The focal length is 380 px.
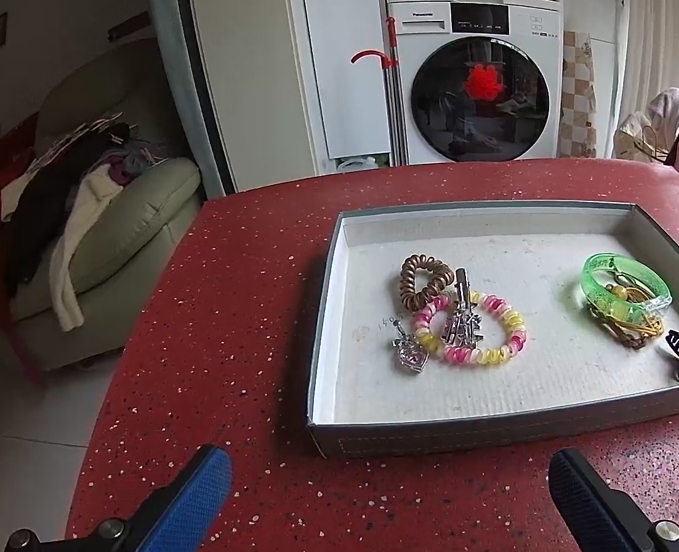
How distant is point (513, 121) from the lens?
3.850 ft

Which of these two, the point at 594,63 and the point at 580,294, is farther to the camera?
the point at 594,63

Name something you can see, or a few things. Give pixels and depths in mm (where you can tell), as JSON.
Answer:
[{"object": "silver hair clip", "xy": [462, 321], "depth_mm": 230}, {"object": "washing machine", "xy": [476, 90], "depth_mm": 1128}, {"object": "green bangle", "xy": [627, 281]}, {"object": "brown coil hair tie", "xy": [425, 281]}, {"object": "silver pendant", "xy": [410, 353], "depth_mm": 222}, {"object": "shallow grey box", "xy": [519, 426], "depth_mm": 152}]

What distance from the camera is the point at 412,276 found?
0.270 m

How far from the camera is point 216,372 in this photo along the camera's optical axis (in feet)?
0.835

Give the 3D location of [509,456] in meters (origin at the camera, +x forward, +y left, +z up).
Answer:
(0.163, -0.086, -0.091)

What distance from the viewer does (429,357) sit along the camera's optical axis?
0.731 ft

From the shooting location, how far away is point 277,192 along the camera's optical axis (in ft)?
1.634

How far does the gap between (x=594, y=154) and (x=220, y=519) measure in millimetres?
1639

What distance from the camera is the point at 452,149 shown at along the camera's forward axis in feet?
4.174

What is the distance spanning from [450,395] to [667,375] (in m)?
0.151

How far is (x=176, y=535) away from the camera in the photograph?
2.75 inches

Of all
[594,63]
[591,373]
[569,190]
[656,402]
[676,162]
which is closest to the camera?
[656,402]

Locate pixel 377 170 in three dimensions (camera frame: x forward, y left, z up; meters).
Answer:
(0.500, -0.048, 0.143)

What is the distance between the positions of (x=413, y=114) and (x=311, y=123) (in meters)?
0.381

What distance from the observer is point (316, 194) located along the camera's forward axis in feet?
1.533

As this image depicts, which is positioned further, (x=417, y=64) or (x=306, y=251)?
(x=417, y=64)

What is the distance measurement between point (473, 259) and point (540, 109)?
1.185 metres
